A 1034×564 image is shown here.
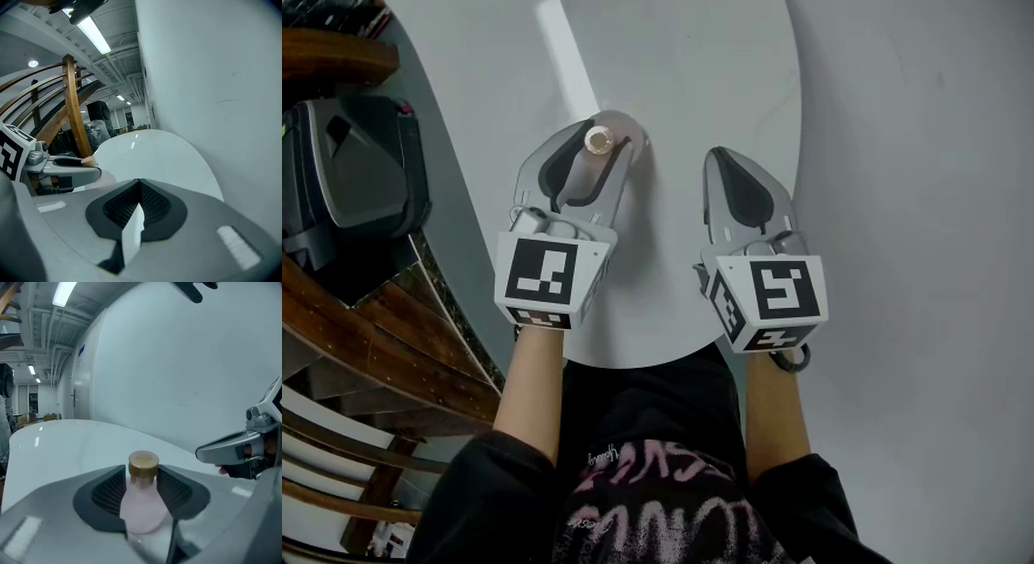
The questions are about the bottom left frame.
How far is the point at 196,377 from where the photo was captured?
28.1 cm

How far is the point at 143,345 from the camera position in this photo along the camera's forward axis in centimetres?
38.8

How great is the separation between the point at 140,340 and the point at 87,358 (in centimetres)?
82.8

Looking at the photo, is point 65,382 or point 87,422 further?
point 65,382

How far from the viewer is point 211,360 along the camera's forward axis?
234 millimetres

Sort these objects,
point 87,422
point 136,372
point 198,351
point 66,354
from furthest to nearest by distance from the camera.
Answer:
point 66,354 → point 87,422 → point 136,372 → point 198,351

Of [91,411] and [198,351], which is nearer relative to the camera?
[198,351]

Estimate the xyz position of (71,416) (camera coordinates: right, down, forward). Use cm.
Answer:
(-131.1, -12.4, 146.1)

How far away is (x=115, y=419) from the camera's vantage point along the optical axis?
1.935 feet

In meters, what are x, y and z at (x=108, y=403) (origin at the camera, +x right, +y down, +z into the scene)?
(-0.235, -0.140, 0.624)

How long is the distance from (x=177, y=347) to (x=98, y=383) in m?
0.65

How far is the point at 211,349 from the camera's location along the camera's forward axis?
22.2 centimetres

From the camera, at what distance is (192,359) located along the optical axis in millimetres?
275

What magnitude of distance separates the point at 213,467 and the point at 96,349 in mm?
1196

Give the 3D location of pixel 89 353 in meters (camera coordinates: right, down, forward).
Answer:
(-0.595, -0.807, 0.798)

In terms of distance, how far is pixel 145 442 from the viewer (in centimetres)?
35.9

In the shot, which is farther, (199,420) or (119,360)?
(119,360)

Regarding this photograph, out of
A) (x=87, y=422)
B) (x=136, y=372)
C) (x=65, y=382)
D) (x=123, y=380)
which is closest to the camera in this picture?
(x=136, y=372)

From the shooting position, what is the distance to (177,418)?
0.35 m

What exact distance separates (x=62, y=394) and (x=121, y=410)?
2934 mm

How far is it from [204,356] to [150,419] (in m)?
0.35

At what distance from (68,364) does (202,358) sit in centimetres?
267.8

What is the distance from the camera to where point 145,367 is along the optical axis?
40.4 cm
